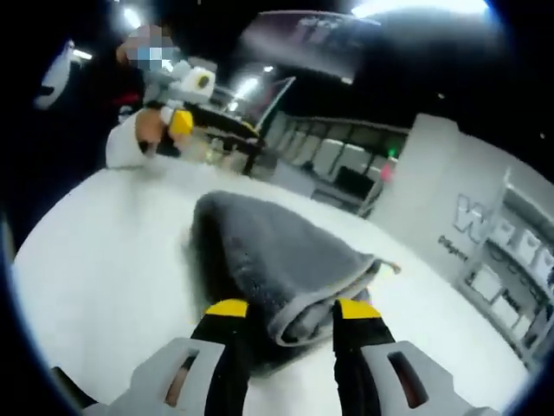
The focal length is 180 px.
| farther one between the surface at (388, 152) and the surface at (359, 222) | The surface at (388, 152). |
| farther one between the surface at (430, 295) and the surface at (200, 268) | The surface at (430, 295). |
| farther one between the surface at (164, 335) and the surface at (372, 360) | The surface at (164, 335). |
| distance between the surface at (388, 152) and the surface at (372, 360) | 399.2 cm. |
| the surface at (188, 170) depth value | 40.8 cm. |
| measured distance the surface at (430, 295) to the surface at (164, 335) | 58.8 cm. |
| distance between the surface at (359, 222) and the surface at (200, 268) | 82.7 cm. |
